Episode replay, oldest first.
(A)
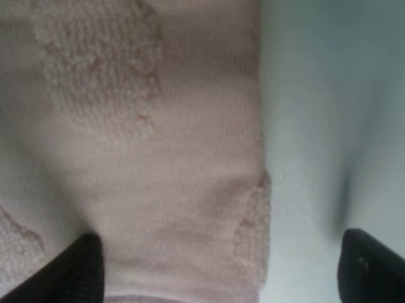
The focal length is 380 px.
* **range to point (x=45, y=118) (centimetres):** 10.6
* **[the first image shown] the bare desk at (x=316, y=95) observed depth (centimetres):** 10.8
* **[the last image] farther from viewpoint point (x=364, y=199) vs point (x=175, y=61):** point (x=364, y=199)
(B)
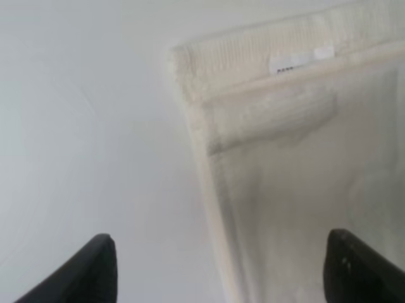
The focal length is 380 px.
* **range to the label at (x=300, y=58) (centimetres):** 16.8
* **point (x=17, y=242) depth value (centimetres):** 17.1
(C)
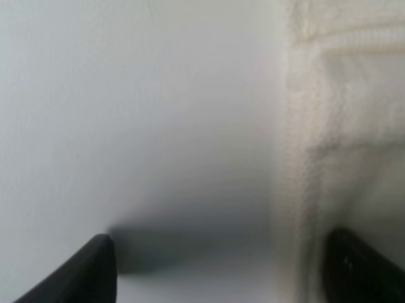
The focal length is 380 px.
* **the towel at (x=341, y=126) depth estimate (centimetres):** 10.4
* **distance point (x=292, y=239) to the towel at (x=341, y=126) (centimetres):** 4.2
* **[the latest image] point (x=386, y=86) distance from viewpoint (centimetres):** 10.2
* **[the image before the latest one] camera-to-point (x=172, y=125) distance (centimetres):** 16.9
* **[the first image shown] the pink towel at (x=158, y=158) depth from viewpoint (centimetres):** 11.3
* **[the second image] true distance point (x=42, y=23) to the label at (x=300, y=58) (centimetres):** 10.8
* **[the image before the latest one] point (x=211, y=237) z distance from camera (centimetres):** 17.4
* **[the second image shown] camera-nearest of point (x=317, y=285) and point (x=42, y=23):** point (x=42, y=23)
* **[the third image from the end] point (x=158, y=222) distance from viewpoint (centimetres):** 12.3
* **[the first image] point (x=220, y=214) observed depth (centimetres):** 12.3
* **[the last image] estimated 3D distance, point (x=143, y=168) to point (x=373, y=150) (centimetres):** 6.6
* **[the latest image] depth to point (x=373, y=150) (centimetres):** 10.8
